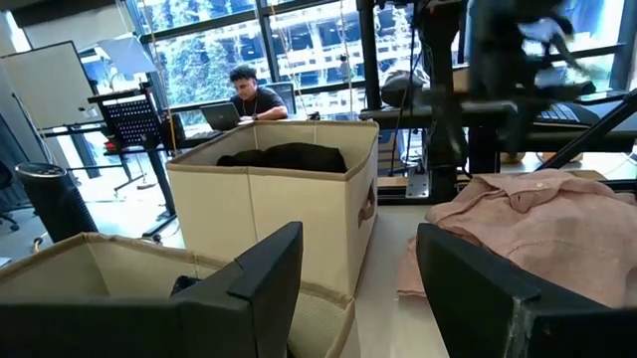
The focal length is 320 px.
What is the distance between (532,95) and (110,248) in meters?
0.48

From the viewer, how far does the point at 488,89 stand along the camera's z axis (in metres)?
0.39

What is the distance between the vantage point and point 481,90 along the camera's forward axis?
395 mm

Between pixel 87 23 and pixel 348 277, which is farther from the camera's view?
pixel 87 23

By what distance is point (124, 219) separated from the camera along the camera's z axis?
3.14m

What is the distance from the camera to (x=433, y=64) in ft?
2.09

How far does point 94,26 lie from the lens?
3645 millimetres

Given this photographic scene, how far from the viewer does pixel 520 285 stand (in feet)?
0.20

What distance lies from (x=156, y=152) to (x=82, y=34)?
2380 mm

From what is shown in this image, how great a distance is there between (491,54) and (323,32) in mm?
3292

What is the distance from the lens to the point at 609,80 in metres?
3.03

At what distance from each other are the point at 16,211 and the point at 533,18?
4888mm

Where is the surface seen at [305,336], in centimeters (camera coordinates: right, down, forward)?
(-1.2, 11.4, 23.7)

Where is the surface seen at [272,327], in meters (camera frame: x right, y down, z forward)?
(-0.011, 0.033, 0.072)

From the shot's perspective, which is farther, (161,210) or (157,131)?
(161,210)

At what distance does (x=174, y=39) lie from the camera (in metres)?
3.62

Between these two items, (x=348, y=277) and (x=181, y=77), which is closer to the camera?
(x=348, y=277)

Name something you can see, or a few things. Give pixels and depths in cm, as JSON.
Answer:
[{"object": "person", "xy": [249, 94], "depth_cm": 281.1}, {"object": "pink shirt", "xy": [538, 224], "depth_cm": 44.6}]
